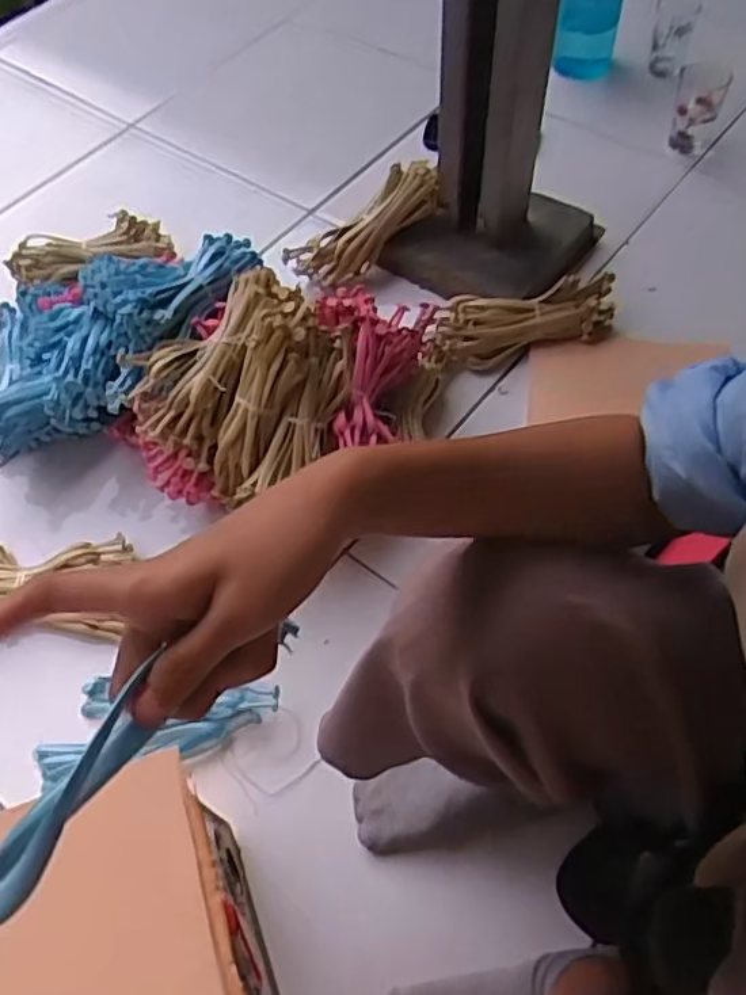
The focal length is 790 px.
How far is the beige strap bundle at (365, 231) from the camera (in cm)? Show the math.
Edges: (297, 276), (437, 168)
True size ~ 23.1 cm
Size in the image = sqrt((437 - 297)**2 + (276 - 168)**2) = 177 px
Depth = focal length * true size / size in the image = 790 * 23.1 / 177 = 103.1 cm
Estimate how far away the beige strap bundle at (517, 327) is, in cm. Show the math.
Edges: (424, 342), (614, 308)
True size ~ 23.3 cm
Size in the image = sqrt((614 - 424)**2 + (342 - 308)**2) = 193 px
Depth = focal length * true size / size in the image = 790 * 23.3 / 193 = 95.4 cm
